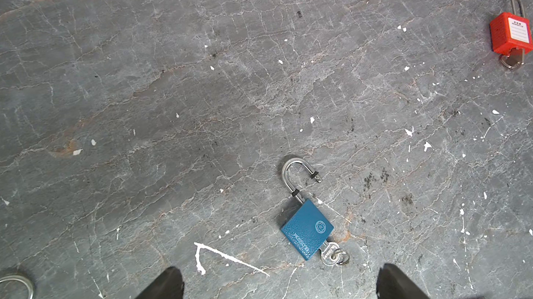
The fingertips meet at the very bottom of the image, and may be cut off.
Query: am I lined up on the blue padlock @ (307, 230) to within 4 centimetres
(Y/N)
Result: N
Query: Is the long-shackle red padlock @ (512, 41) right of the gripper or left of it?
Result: Right, I think.
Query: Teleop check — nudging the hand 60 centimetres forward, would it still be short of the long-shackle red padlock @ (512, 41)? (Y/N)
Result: N
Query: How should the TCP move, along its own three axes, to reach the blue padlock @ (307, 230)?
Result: The gripper should go 2.5 centimetres right, 7.2 centimetres down and 9.9 centimetres forward.
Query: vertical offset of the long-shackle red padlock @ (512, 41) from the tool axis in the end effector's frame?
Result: 5.6 centimetres up relative to the gripper axis.
